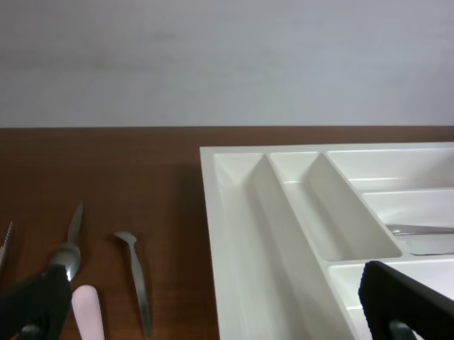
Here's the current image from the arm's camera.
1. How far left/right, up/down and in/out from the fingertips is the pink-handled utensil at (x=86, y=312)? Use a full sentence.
From the current fingertip position, the pink-handled utensil at (x=86, y=312) is reached by moving 4.5 inches to the left, 6.1 inches down and 4.4 inches forward.
